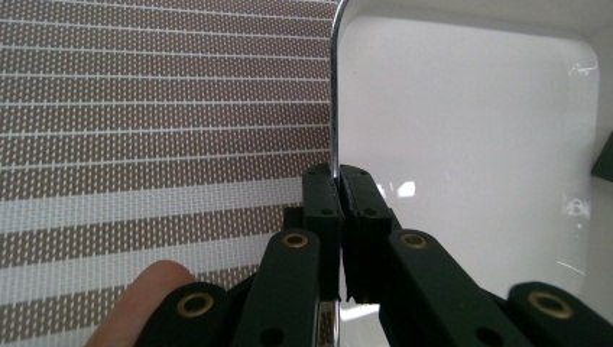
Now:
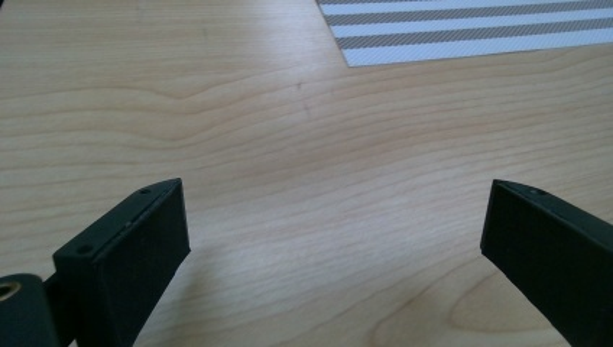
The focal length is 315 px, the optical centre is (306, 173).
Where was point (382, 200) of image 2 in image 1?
out of view
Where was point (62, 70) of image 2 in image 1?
out of view
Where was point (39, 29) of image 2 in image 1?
out of view
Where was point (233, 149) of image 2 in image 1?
out of view
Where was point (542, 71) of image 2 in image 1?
out of view
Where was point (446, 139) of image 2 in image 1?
out of view
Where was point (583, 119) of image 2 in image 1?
out of view
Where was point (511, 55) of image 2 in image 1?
out of view
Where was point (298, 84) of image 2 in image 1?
out of view
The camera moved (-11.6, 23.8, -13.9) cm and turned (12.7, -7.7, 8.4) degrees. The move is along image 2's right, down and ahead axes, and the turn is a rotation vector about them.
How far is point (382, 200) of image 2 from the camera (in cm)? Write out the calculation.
Match in image 1: out of view, so can't triangulate
Estimated depth ≈ 12.7 cm
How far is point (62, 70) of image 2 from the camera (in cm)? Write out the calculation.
Match in image 1: out of view, so can't triangulate
Estimated depth ≈ 14.7 cm
